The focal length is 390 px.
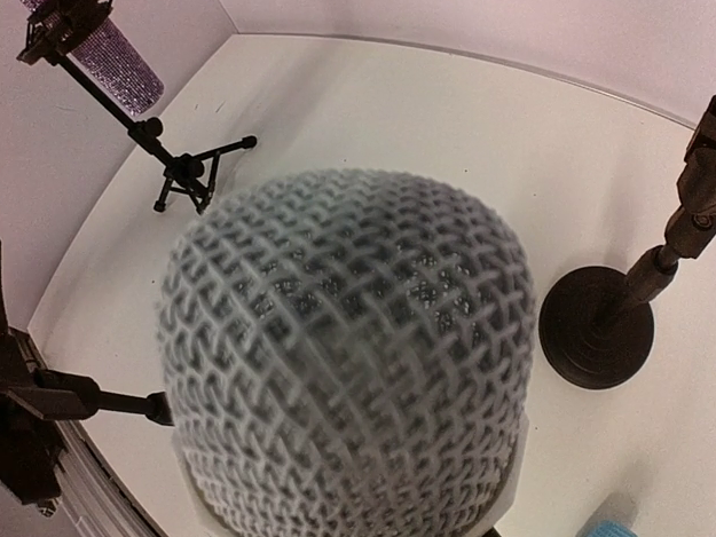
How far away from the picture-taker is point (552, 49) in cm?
40.9

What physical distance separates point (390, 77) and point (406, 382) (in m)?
0.525

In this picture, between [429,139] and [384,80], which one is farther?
[384,80]

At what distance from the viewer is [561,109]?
0.397m

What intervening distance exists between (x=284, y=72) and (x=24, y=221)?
50.7 cm

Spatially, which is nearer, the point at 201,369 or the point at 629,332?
the point at 201,369

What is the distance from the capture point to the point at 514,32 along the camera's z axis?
16.51 inches

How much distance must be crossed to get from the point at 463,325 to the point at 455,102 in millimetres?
460

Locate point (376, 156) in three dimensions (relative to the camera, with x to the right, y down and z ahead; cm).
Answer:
(2.1, -13.0, 44.3)

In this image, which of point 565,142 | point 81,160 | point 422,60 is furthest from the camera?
point 81,160

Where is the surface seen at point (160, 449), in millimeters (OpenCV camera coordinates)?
(-224, 206, 378)

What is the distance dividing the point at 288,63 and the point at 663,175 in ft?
1.828

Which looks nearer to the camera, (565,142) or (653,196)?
(653,196)

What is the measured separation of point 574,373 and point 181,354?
0.323m

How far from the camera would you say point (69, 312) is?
515mm

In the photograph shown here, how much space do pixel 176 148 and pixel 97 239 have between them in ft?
0.664

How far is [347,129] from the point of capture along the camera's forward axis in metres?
0.475

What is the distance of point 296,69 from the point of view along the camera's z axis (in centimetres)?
56.2

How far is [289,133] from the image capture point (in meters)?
0.502

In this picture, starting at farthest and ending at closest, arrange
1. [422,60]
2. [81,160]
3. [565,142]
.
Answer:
[81,160]
[422,60]
[565,142]

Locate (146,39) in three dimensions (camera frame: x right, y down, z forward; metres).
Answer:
(-0.378, -0.411, 0.552)

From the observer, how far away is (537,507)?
261mm

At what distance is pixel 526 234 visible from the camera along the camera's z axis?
0.356m
